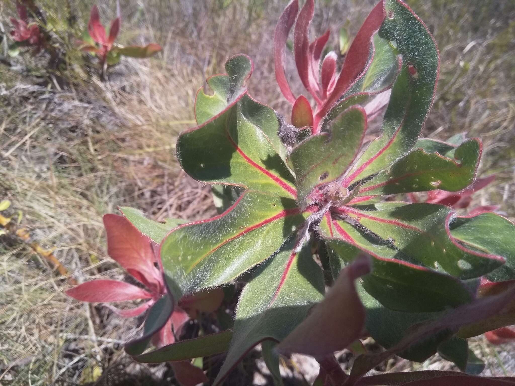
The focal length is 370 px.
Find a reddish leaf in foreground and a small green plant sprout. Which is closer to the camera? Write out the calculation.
Reddish leaf in foreground: at (332, 317), depth ≈ 20.4 cm
Small green plant sprout: at (108, 43), depth ≈ 71.7 cm
Depths: 20.4 < 71.7
Closer: reddish leaf in foreground
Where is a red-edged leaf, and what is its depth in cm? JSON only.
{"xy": [428, 237], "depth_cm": 29.1}
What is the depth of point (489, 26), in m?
1.017
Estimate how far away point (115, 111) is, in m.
0.767
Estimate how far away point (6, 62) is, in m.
0.742
